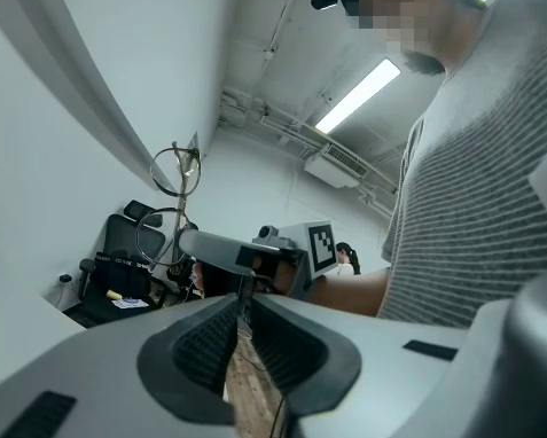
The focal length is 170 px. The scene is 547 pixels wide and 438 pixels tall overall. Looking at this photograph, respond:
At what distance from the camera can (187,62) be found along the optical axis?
36.44 inches

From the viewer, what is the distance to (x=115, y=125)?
2.406ft

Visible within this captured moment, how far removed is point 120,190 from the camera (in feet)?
3.65

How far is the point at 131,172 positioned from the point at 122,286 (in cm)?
95.4

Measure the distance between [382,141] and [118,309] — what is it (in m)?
3.86

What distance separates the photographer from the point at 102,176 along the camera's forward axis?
82.3 cm

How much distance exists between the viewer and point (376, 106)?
6.668 ft

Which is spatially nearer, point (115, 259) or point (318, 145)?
point (115, 259)

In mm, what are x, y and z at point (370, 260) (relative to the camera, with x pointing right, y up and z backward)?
(2408, -1037, -4082)

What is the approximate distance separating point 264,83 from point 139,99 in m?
2.11

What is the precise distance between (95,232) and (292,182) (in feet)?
10.74

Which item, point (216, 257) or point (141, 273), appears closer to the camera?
point (216, 257)

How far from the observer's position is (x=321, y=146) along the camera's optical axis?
10.130 ft

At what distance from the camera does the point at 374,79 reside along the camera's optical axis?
128.3 centimetres

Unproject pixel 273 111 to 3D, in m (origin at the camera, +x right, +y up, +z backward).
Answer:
(0.046, 1.850, -2.700)

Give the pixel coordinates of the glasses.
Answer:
(172, 190)

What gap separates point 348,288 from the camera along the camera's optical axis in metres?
0.23

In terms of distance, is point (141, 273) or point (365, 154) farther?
point (365, 154)
